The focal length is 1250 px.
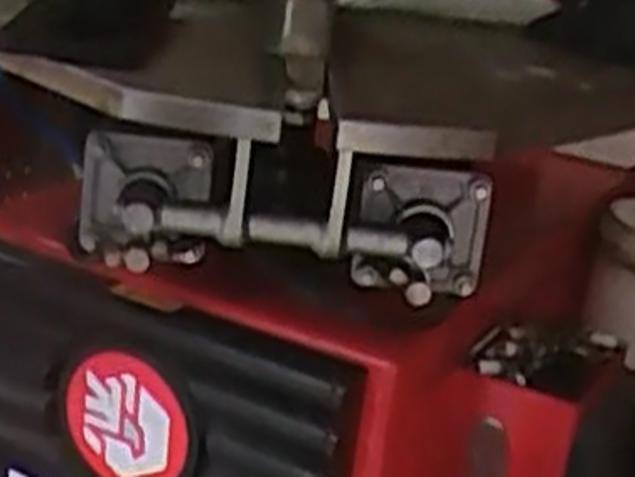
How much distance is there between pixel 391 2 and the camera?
0.897 meters

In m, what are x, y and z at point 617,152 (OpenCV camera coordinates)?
(0.298, -0.086, 1.276)

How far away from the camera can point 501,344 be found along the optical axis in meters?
0.887

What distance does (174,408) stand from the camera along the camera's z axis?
79.9 cm

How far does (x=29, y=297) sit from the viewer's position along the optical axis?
850mm

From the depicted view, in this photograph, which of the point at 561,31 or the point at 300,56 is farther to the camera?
the point at 561,31

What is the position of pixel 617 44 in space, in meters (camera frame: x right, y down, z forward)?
(0.212, -0.138, 0.905)

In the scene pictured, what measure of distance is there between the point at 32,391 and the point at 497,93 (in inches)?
15.10

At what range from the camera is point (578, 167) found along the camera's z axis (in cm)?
128.0

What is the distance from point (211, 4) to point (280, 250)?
0.198 metres

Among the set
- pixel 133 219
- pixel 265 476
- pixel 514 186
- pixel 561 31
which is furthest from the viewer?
pixel 514 186

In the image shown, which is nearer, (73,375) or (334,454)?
(334,454)

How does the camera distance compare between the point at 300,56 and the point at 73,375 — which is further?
the point at 73,375

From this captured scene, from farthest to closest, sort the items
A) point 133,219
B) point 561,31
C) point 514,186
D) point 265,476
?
1. point 514,186
2. point 561,31
3. point 265,476
4. point 133,219

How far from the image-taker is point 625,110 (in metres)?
0.713

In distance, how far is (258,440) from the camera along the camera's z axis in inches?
31.08

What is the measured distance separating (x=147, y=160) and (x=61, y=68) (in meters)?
0.132

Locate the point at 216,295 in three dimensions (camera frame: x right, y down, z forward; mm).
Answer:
(-64, 37, 794)

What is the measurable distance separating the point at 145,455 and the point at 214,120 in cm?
31.8

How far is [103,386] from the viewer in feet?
2.722

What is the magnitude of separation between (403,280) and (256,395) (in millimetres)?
118

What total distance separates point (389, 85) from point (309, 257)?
0.367 feet

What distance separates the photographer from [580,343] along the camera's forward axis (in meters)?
0.920
